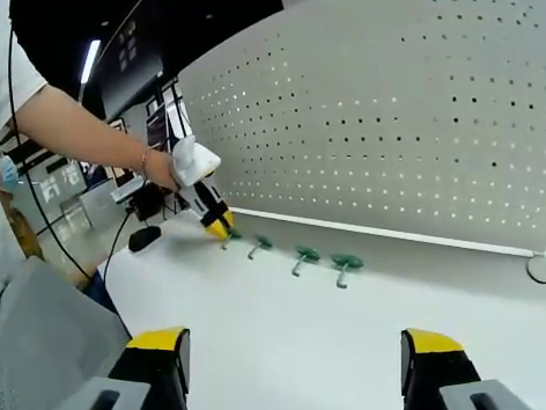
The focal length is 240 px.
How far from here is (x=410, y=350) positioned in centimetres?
7.9

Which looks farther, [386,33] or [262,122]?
[262,122]

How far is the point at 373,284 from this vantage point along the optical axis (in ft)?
0.892

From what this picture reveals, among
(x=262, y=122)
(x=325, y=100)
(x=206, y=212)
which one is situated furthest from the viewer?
(x=206, y=212)

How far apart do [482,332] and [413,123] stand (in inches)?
10.10

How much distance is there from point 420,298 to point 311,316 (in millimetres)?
128

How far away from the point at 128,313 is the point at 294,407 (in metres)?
0.305

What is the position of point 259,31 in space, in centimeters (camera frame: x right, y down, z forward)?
(-2.7, -28.4, 32.8)

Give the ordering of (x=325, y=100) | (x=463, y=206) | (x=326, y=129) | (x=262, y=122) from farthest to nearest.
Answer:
(x=262, y=122)
(x=326, y=129)
(x=325, y=100)
(x=463, y=206)

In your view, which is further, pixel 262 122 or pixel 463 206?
pixel 262 122

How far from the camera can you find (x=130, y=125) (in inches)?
175.83

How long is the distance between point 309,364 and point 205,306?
0.172m

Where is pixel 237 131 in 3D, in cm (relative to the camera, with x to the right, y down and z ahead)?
(-7.1, -14.5, 46.6)

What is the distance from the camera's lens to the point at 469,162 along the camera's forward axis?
226mm

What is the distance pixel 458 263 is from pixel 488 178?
4.67 inches

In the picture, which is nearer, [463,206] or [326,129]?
[463,206]

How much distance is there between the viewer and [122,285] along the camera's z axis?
40.5 cm

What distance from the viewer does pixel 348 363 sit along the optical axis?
0.611 ft

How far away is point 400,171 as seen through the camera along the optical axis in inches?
11.70

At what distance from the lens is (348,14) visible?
0.236 meters

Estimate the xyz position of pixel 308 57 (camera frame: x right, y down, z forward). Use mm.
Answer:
(47, -214, 305)

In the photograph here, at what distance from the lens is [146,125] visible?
1.030m

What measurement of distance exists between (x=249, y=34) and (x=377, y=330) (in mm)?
464
